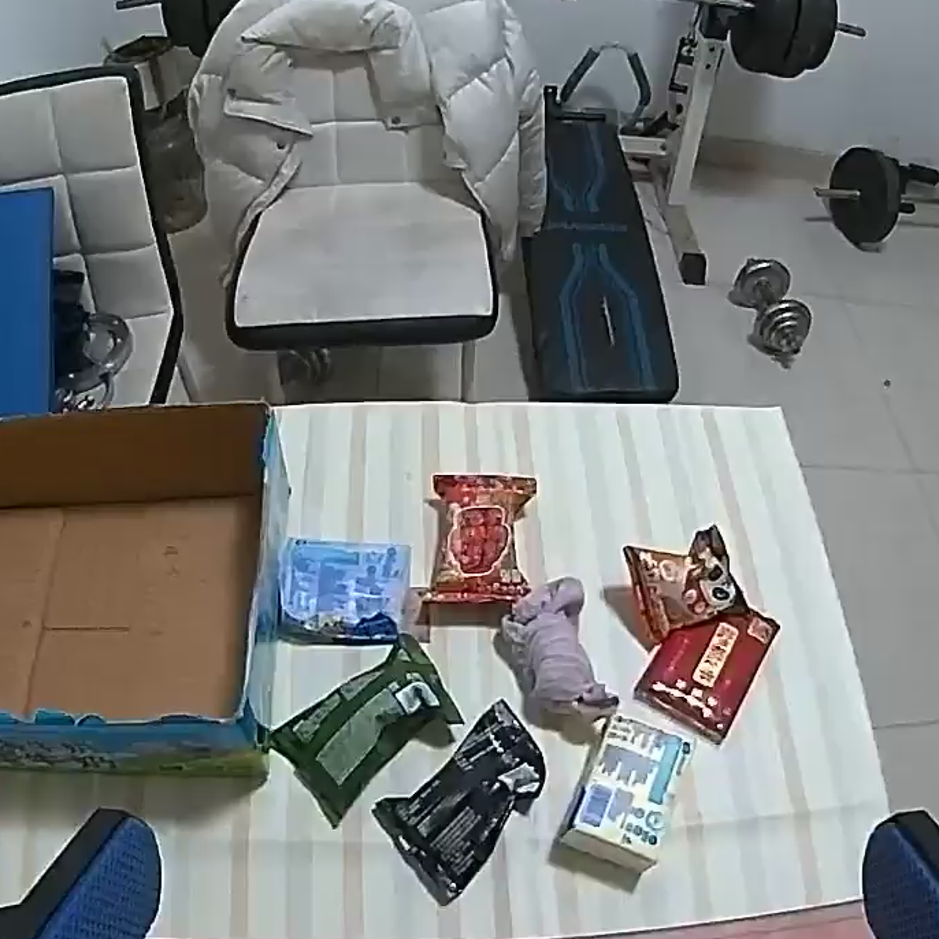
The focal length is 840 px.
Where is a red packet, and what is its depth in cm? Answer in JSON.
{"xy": [704, 668], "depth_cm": 59.6}
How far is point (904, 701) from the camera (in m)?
1.328
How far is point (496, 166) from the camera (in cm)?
127.9
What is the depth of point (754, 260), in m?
1.791
